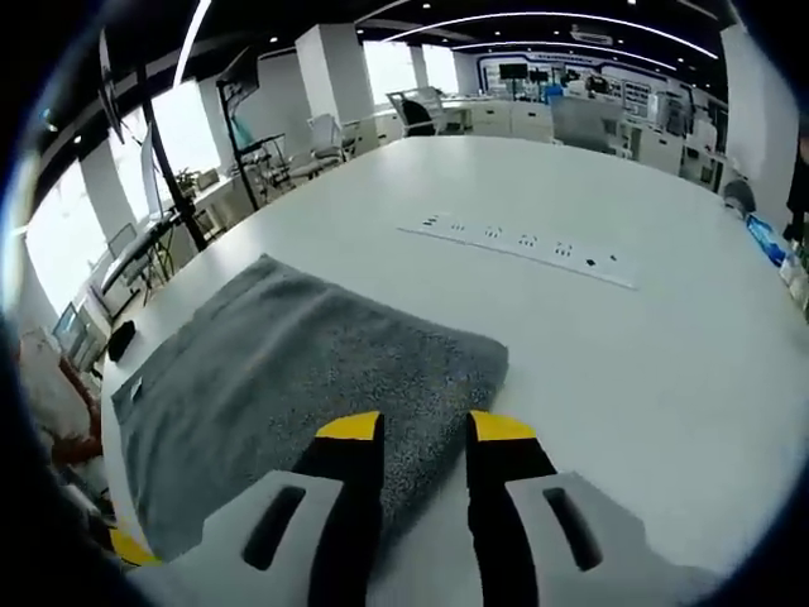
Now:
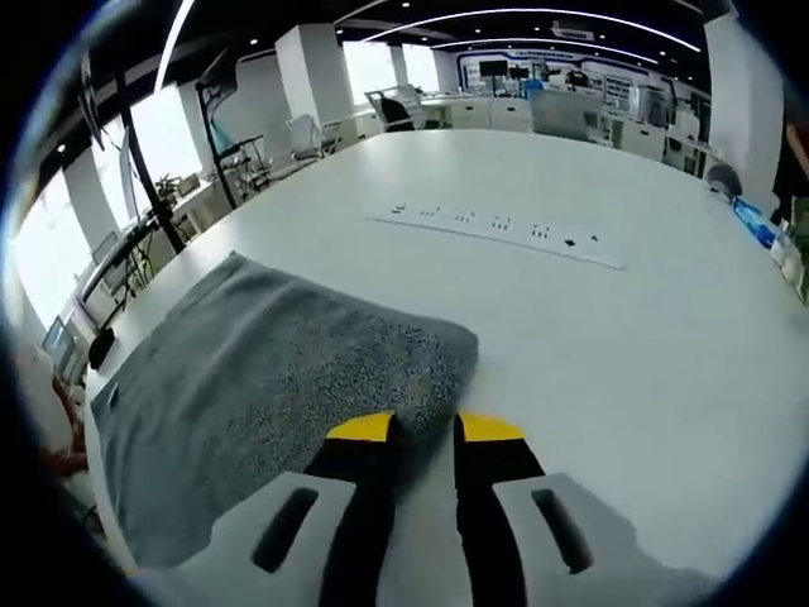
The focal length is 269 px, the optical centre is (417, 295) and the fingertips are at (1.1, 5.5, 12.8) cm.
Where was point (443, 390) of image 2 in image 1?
[478, 395]
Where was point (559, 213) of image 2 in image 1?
[579, 229]
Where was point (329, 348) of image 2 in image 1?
[370, 356]
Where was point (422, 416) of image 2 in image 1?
[460, 417]
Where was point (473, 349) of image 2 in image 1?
[504, 360]
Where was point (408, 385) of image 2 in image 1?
[447, 390]
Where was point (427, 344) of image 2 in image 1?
[464, 355]
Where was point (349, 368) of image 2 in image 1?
[391, 375]
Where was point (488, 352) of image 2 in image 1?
[517, 363]
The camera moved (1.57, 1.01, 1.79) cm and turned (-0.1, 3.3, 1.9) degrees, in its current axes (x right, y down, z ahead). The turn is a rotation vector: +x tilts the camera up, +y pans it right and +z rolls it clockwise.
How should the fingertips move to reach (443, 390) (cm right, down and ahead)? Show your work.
Match in image 1: (478, 395)
Lens distortion: too large to triangulate
Depth ≈ 13.4 cm
Right of the camera ≈ 1.3 cm
Down from the camera ≈ 4.9 cm
Offset = (right, down, depth) − fingertips = (1.3, 4.9, 13.4) − (1.1, 5.5, 12.8) = (0.2, -0.6, 0.6) cm
Would the fingertips close on that exact spot? maybe
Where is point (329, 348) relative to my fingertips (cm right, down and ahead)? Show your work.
Match in image 1: (370, 356)
Lens distortion: too large to triangulate
Depth ≈ 16.8 cm
Right of the camera ≈ -5.8 cm
Down from the camera ≈ 3.5 cm
Offset = (right, down, depth) − fingertips = (-5.8, 3.5, 16.8) − (1.1, 5.5, 12.8) = (-6.9, -2.0, 4.0) cm
Would the fingertips close on that exact spot? no
